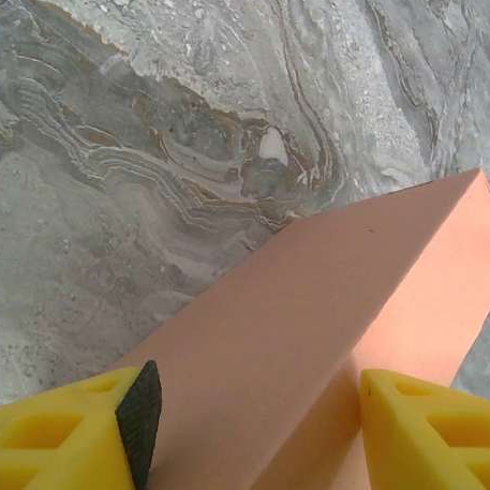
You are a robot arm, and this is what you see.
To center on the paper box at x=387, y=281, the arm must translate right.
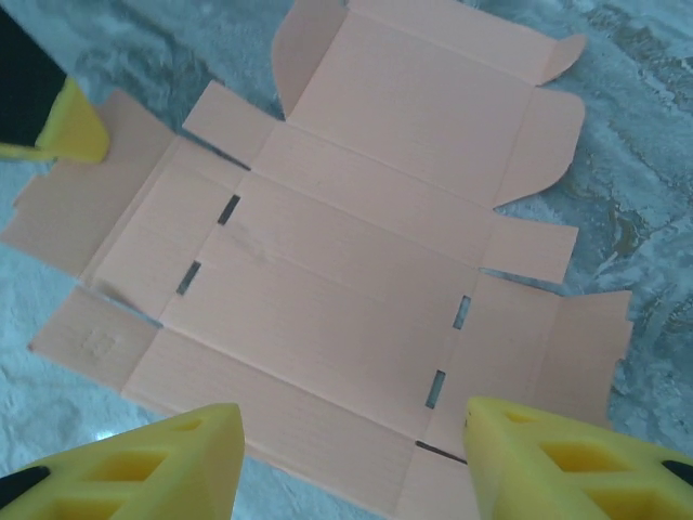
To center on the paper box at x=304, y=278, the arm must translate left.
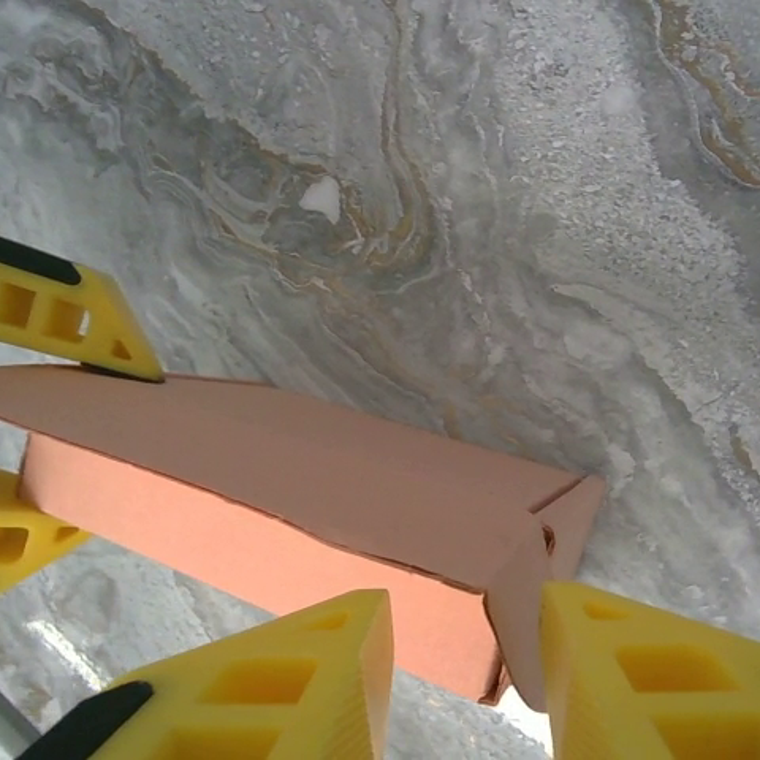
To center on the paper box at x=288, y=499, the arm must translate left.
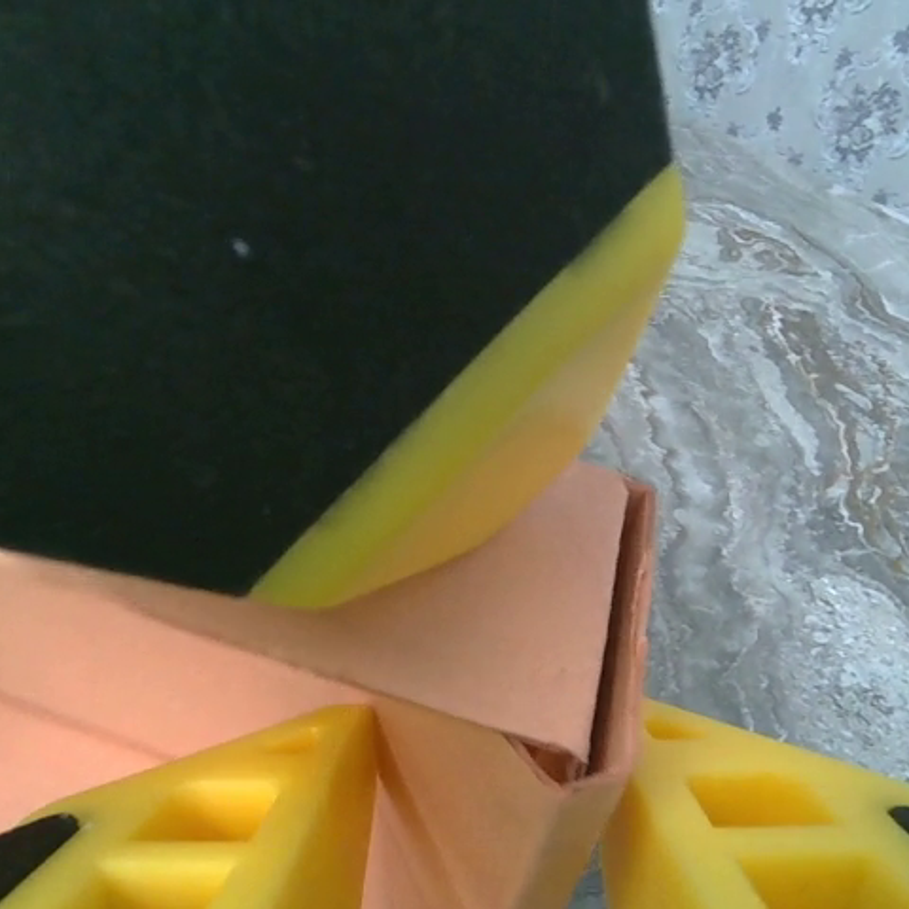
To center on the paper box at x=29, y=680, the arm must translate left.
